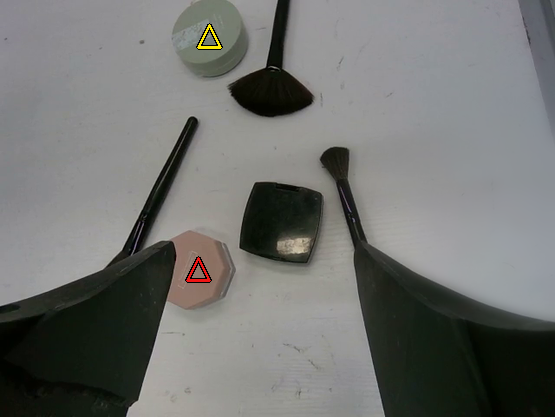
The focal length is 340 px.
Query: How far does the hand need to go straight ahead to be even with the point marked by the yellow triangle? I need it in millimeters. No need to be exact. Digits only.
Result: 271
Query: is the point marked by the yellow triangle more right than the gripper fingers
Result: nope
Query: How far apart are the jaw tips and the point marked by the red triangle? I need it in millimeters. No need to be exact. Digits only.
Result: 158
